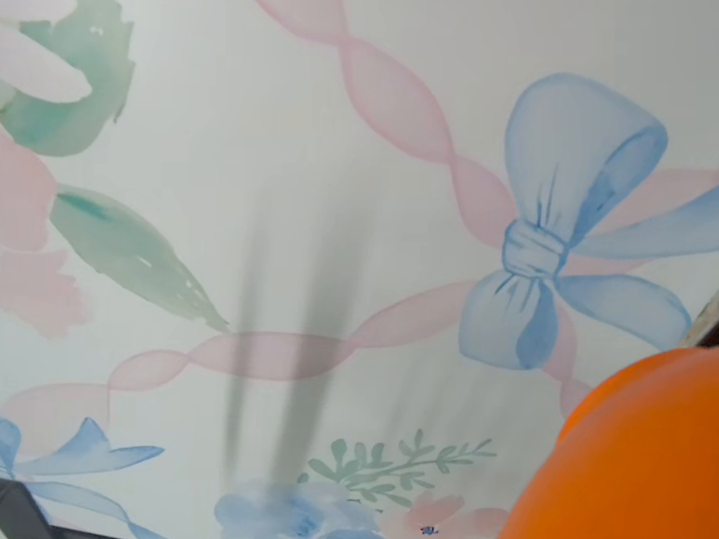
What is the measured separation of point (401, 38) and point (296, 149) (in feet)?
0.200

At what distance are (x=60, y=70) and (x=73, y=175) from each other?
1.72 inches

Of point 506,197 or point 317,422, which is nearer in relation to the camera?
point 506,197

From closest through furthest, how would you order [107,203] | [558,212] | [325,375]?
[558,212] → [107,203] → [325,375]

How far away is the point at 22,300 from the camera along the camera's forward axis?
32.9cm

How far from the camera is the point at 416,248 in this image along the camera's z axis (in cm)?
25.9

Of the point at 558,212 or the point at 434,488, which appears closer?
the point at 558,212

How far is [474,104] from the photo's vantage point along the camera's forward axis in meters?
0.216

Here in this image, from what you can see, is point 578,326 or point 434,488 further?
point 434,488

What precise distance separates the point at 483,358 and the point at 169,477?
24.6 cm

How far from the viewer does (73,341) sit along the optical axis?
1.117 feet

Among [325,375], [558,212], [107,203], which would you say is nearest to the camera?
[558,212]

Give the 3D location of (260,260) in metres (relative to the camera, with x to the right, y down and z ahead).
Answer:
(-0.044, -0.002, 0.282)

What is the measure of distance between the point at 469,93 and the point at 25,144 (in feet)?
0.610

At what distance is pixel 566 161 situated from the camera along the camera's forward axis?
21.9 cm

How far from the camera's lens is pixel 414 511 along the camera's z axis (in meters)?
0.384

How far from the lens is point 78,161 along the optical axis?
0.890ft

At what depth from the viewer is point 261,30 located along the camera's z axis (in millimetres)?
221

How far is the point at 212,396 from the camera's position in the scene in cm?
34.8

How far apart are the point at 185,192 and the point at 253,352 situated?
91 mm

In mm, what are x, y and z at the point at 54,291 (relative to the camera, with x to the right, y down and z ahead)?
(-150, 14, 321)

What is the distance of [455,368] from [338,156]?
12.3 cm

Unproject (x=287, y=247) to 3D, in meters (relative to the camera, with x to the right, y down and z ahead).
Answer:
(-0.031, -0.008, 0.274)
